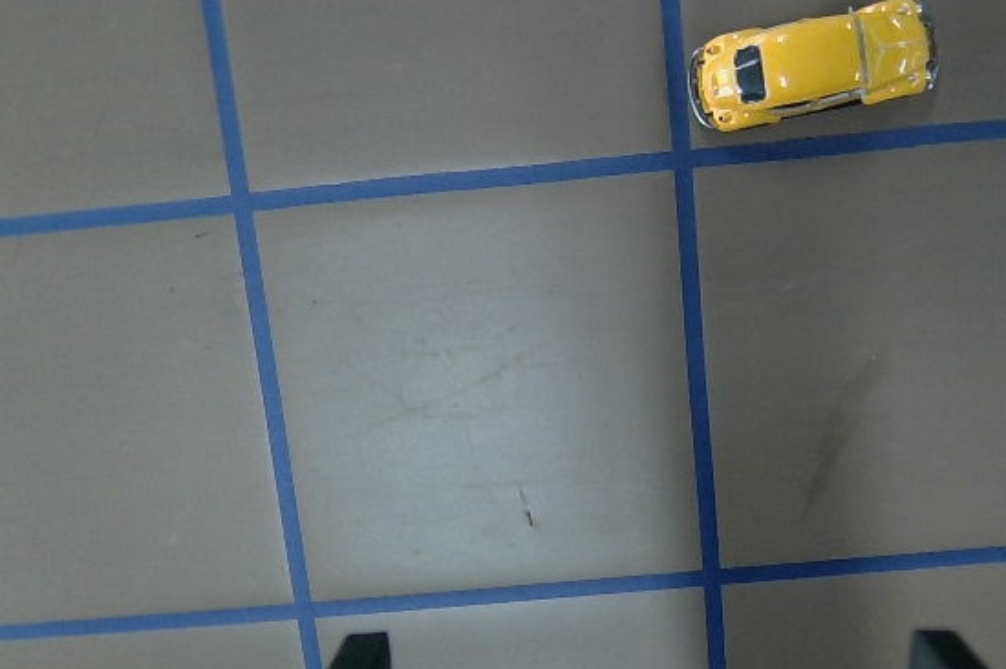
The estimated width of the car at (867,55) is 0.043 metres.
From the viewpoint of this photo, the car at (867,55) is 0.414 metres away.
